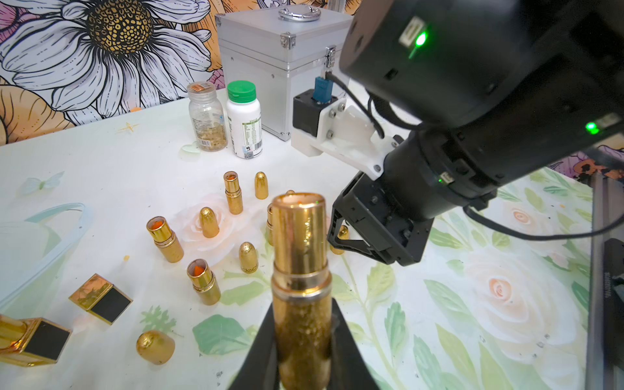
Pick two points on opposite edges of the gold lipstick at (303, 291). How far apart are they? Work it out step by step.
Actual size ≈ 1.6 cm
Edge pixels: (272, 291), (330, 291)
Apparent size = 330 − 272 = 58 px
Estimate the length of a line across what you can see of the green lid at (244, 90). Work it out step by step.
Actual size ≈ 3.8 cm
Edge pixels: (227, 92), (255, 90)
Apparent size = √((255 − 227)² + (92 − 90)²) = 28 px
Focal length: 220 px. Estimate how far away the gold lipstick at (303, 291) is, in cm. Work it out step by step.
Distance = focal length × actual size / apparent size = 220 × 1.6 / 58 = 6.1 cm
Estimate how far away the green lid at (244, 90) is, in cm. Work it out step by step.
Distance = focal length × actual size / apparent size = 220 × 3.8 / 28 = 29.9 cm
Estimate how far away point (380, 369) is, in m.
0.201
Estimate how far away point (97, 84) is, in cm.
41.7
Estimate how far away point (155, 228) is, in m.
0.212
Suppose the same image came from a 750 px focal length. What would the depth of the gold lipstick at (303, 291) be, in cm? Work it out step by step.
Distance = focal length × actual size / apparent size = 750 × 1.6 / 58 = 20.7 cm
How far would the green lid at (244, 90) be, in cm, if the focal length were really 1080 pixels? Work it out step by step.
Distance = focal length × actual size / apparent size = 1080 × 3.8 / 28 = 146.6 cm
